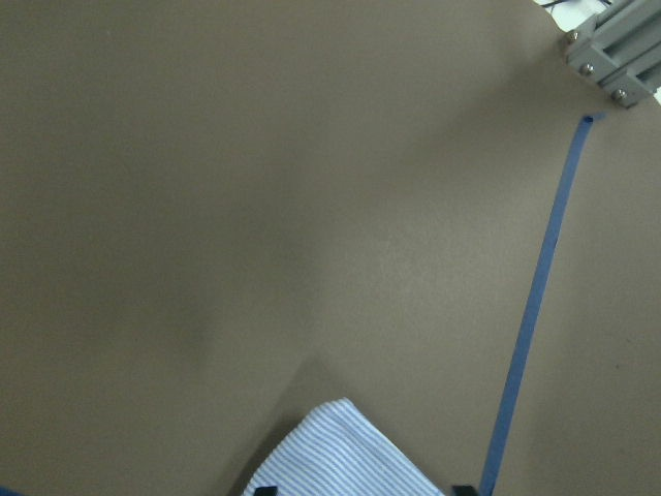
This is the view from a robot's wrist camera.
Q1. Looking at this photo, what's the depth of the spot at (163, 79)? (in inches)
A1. 9.7in, roughly.

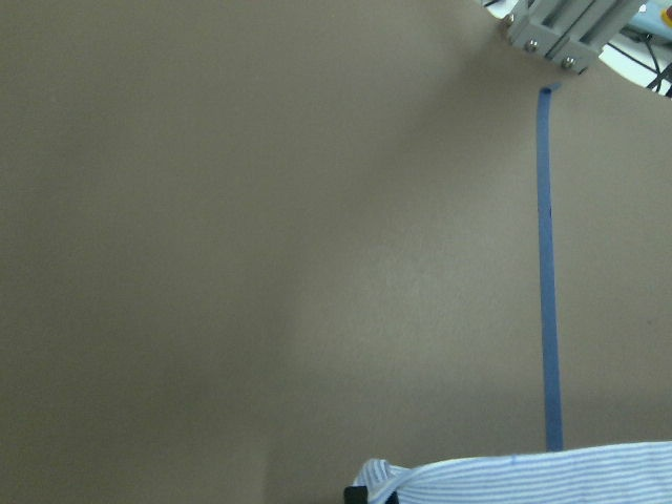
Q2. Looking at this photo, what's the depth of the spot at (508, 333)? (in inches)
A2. 10.3in, roughly.

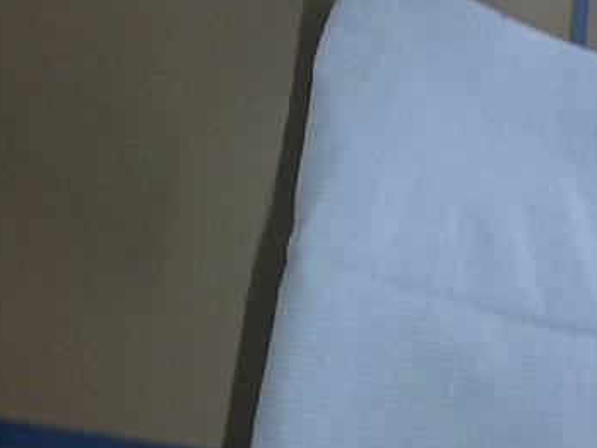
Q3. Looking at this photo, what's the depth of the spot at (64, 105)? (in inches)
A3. 10.1in, roughly.

